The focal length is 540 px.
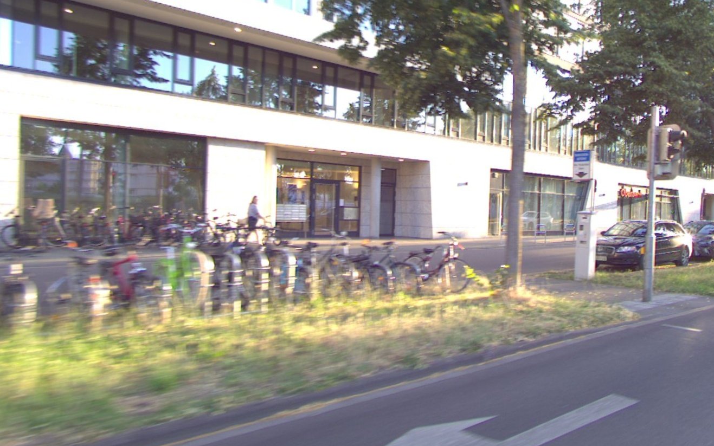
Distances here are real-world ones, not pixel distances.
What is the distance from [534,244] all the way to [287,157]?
1140 centimetres

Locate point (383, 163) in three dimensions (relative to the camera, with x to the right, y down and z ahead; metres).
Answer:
(1.30, -2.80, 26.30)

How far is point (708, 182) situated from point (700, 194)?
2.08m

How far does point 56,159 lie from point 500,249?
1522 centimetres

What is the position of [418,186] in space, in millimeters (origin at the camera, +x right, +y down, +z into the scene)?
(2998, -1745, 26079)

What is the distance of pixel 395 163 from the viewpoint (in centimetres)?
2678

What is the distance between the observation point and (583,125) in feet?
50.0

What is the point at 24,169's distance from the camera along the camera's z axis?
16076 mm

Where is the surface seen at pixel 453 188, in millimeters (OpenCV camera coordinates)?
(4766, -1657, 26201)

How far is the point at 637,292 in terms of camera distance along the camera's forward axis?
10494 millimetres

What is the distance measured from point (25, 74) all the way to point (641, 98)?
660 inches

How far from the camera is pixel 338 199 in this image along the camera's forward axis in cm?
2504

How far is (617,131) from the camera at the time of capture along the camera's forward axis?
13987 mm

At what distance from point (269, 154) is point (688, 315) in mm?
16033

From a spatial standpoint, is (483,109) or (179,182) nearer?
(483,109)

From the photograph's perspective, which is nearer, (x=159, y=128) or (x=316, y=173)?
(x=159, y=128)

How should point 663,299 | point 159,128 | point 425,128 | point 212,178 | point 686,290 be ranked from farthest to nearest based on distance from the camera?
point 425,128, point 212,178, point 159,128, point 686,290, point 663,299

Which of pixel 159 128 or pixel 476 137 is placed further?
pixel 476 137

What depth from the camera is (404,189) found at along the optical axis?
26.9m

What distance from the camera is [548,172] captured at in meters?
31.3

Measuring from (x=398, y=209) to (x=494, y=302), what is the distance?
19.2 m

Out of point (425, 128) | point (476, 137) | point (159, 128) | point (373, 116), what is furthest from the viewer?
point (476, 137)

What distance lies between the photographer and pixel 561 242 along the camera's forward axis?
25.0 metres
